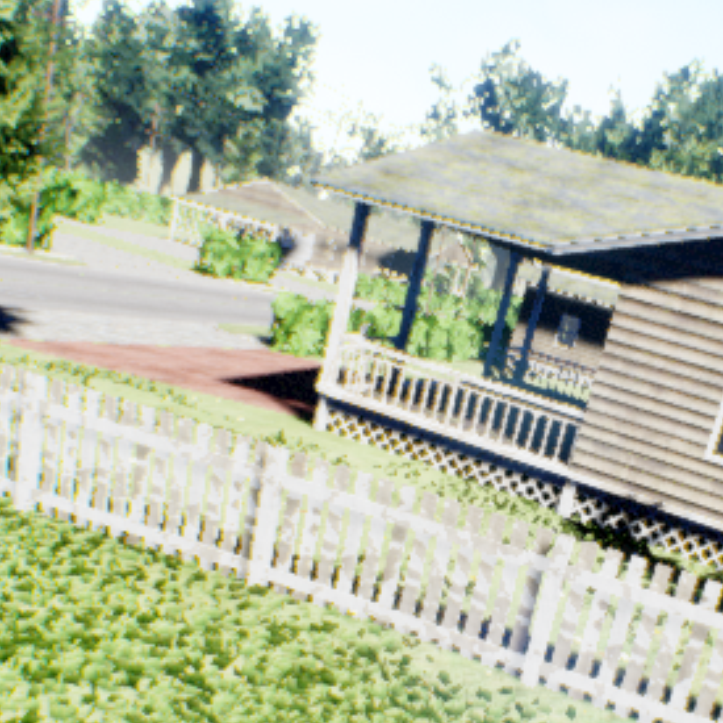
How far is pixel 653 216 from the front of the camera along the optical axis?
15.0 meters

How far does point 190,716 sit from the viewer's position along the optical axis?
4854 mm

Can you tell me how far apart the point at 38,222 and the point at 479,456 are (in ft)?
106

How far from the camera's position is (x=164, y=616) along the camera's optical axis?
6.50 m

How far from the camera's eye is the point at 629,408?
517 inches

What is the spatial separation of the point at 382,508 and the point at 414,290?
11687 millimetres

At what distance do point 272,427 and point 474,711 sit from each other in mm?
10463

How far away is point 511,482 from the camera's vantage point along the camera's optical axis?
50.3 ft

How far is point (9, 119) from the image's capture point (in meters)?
18.6

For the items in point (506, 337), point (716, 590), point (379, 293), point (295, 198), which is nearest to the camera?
point (716, 590)

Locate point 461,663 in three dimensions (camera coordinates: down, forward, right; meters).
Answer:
(2.33, 6.22, 0.76)

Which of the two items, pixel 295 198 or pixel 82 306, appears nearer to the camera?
pixel 82 306

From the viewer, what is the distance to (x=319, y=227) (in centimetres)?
7452

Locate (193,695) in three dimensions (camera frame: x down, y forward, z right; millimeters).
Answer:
(1969, 4983, -967)

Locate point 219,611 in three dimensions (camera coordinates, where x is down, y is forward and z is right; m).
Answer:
(1.89, 6.43, -1.03)

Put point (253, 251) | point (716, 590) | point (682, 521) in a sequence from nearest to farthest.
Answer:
1. point (716, 590)
2. point (682, 521)
3. point (253, 251)

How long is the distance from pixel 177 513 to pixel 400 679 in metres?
2.74

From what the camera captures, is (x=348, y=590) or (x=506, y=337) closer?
(x=348, y=590)

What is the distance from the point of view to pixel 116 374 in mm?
18739

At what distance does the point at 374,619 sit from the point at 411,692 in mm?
1358

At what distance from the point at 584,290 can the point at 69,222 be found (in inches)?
1643

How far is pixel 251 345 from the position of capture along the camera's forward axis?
29.8m

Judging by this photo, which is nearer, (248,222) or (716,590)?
(716,590)
